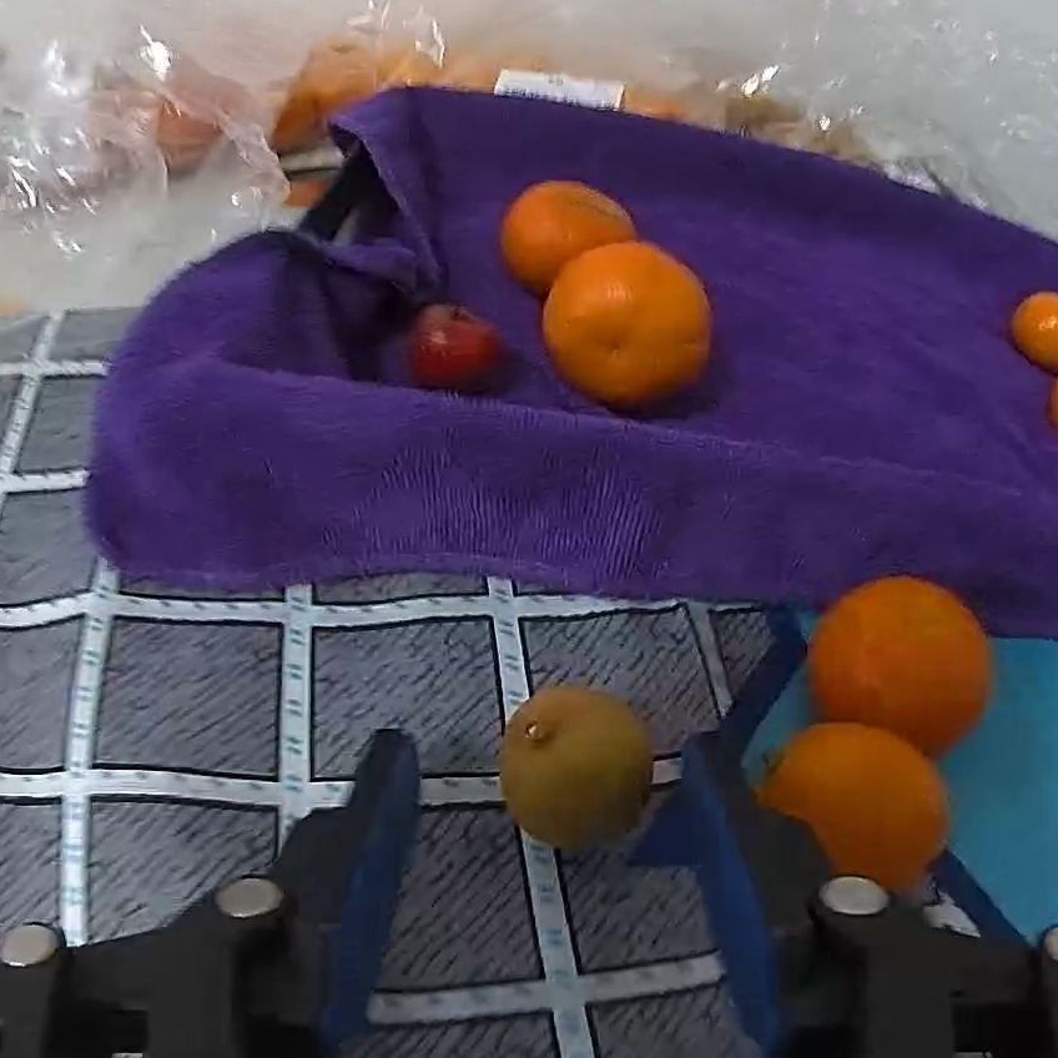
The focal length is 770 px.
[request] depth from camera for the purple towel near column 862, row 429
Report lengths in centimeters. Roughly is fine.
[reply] Roughly 21 centimeters.
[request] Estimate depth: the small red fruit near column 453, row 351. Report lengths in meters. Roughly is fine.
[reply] Roughly 0.18 meters.
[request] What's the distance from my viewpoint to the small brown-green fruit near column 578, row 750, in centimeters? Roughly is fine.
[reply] Roughly 12 centimeters.
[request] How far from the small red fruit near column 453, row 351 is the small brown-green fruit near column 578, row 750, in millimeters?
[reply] Roughly 104 millimeters.
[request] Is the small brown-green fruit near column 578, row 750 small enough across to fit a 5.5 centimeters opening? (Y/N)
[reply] Y.
